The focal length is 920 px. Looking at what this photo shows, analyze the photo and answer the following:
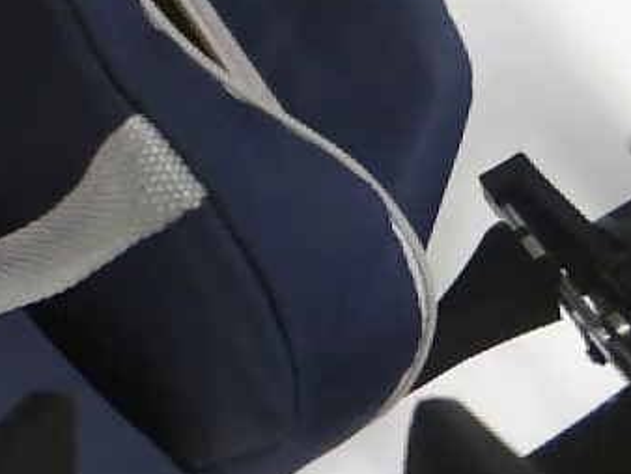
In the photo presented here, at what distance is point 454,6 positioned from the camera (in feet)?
1.816

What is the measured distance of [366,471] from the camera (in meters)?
0.422

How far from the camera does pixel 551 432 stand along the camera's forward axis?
478mm

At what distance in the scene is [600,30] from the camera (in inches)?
23.74

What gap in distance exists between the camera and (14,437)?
98 mm

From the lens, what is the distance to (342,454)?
0.419 m

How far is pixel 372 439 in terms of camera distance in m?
0.429

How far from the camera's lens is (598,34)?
0.601 meters

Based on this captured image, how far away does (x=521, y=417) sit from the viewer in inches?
18.57
